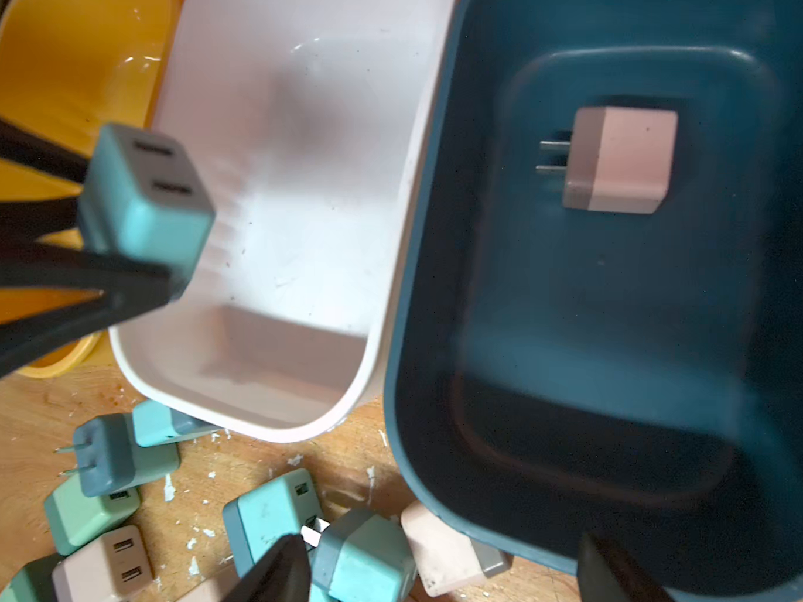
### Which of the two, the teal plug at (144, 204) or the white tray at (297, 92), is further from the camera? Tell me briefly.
Looks like the white tray.

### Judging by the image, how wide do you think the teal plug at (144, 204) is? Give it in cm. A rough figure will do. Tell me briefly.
Close to 5cm.

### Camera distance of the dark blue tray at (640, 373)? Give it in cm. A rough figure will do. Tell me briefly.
That's 20cm.

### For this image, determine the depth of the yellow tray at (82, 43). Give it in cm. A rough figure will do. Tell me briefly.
The depth is 30cm.

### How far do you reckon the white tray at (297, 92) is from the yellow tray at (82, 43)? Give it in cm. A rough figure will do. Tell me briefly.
Estimated: 18cm.

